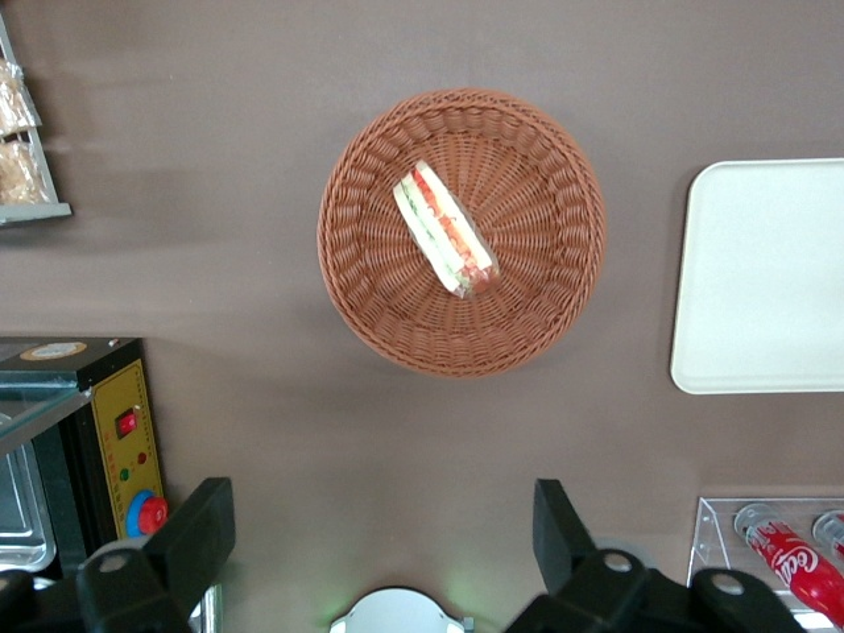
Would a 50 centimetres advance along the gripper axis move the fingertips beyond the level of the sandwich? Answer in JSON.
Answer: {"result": true}
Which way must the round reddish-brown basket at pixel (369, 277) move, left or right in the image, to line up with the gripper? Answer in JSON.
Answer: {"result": "right"}
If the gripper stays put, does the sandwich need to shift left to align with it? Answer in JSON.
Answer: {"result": true}
